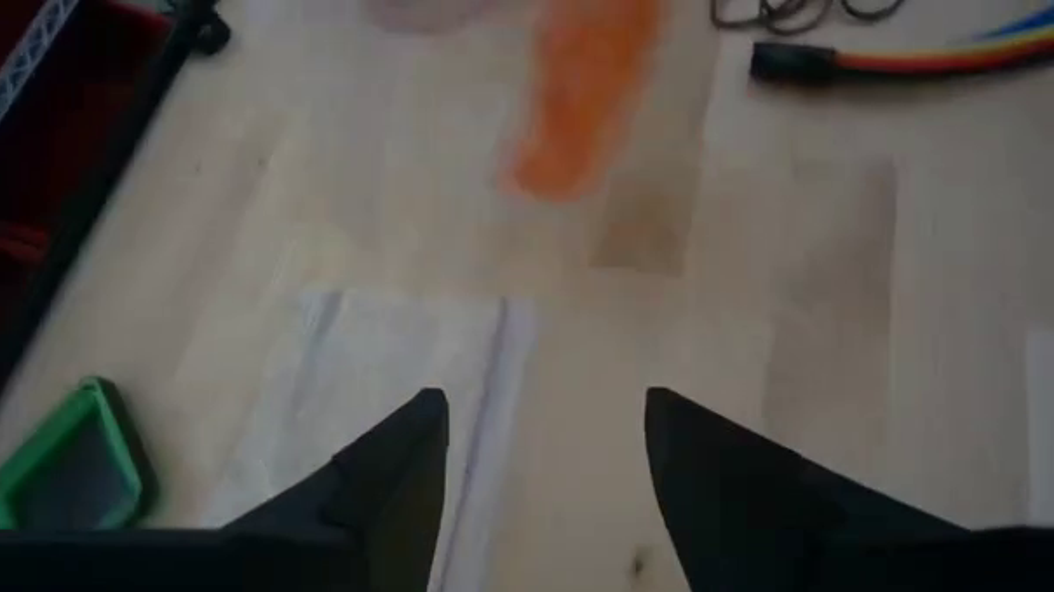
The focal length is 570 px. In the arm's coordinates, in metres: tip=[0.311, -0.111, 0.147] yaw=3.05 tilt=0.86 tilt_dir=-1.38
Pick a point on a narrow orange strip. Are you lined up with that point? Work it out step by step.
Narrow orange strip: pixel (594, 44)
Going straight down, the gripper lands at: (636, 514)
Gap right in the picture ≈ 0.006 m, after correcting for the viewing angle (in raw pixels, the point is left of the landing spot)
Gap up in the picture ≈ 0.273 m
Picture right, in the arm's axes = (cos(yaw), sin(yaw)) = (cos(3.05), sin(3.05)) = (-0.996, 0.091)
Picture up, in the arm's axes = (-sin(yaw), cos(yaw)) = (-0.091, -0.996)
Move = gap right * picture right + gap up * picture up = 0.006 * (-0.996, 0.091) + 0.273 * (-0.091, -0.996) = (-0.031, -0.271) m
Goal = tip + move = (0.311, -0.111) + (-0.031, -0.271) = (0.280, -0.382) m
Distance to move = sqrt((-0.031)^2 + (-0.271)^2) = 0.273 m
Lined up (within 0.02 m)? 0.273 >= 0.02, so no
